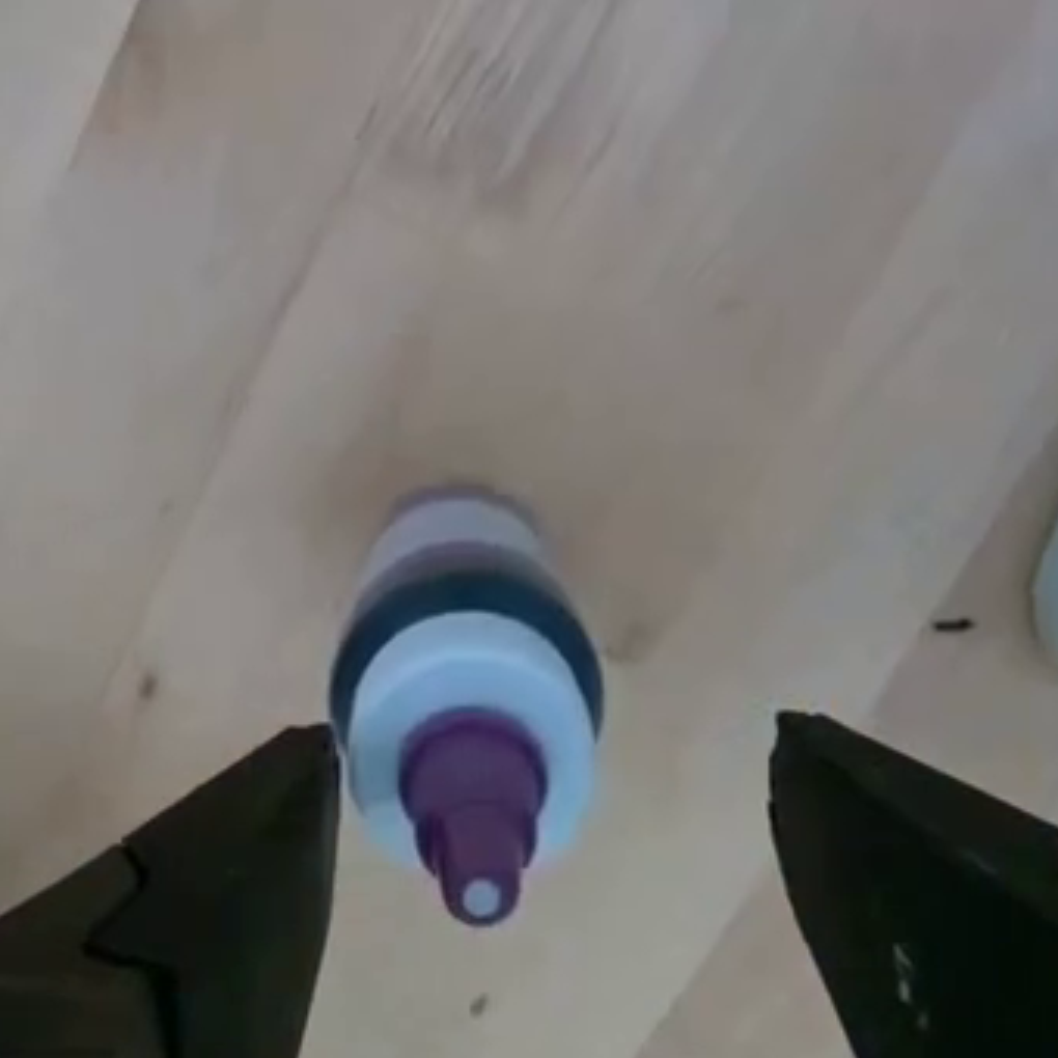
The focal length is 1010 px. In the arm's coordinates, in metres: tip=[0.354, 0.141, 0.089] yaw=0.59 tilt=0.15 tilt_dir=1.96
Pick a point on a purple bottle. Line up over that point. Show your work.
Purple bottle: pixel (471, 683)
Going straight down, the gripper lands at: (546, 742)
Offset right in the picture ≈ -0.009 m
Offset up in the picture ≈ 0.011 m
Picture right, in the arm's axes = (cos(yaw), sin(yaw)) = (cos(0.59), sin(0.59)) = (0.831, 0.556)
Picture up, in the arm's axes = (-sin(yaw), cos(yaw)) = (-0.556, 0.831)
Move = offset right × picture right + offset up × picture up = -0.009 × (0.831, 0.556) + 0.011 × (-0.556, 0.831) = (-0.014, 0.004) m
Target = tip + move = (0.354, 0.141) + (-0.014, 0.004) = (0.340, 0.145) m
Length of the move = √((-0.014)² + 0.004²) = 0.015 m
Lined up before the move (within 0.02 m)? 0.015 < 0.02, so yes
